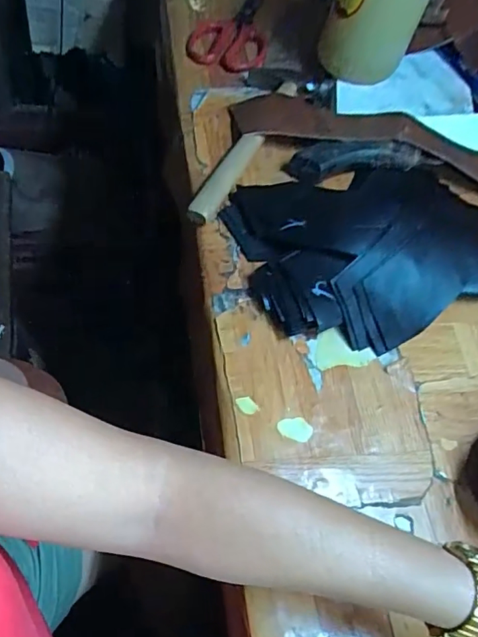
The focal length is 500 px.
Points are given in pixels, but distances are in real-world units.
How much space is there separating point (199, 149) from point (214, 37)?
18.8 cm

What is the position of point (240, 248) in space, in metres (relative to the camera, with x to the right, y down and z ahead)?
(-0.005, -0.060, 0.519)

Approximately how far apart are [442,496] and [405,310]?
0.168 m

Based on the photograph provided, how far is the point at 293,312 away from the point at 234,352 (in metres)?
0.064

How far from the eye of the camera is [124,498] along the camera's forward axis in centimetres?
25.6

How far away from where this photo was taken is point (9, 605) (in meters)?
0.225

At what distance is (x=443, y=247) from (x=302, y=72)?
0.274 meters

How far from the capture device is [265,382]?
1.437 ft

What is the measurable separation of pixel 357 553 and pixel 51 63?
3.924 feet

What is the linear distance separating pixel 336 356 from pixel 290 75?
0.364 m

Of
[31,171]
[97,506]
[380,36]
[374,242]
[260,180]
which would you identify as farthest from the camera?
[31,171]

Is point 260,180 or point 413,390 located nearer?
point 413,390

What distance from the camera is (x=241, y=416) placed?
1.370ft

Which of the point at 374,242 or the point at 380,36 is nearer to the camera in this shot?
the point at 374,242

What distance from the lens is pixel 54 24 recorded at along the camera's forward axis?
1.074m

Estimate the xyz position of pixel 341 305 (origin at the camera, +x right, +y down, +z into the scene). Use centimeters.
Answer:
(8.5, -0.4, 48.1)

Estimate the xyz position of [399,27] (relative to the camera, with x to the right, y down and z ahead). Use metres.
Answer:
(0.152, -0.285, 0.640)

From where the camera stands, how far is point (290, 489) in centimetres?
29.6

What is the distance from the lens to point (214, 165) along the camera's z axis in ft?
1.889

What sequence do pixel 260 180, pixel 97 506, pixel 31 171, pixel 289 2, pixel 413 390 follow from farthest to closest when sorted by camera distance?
pixel 31 171 > pixel 289 2 > pixel 260 180 > pixel 413 390 > pixel 97 506

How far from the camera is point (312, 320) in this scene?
473 mm

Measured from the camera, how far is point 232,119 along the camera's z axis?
631mm
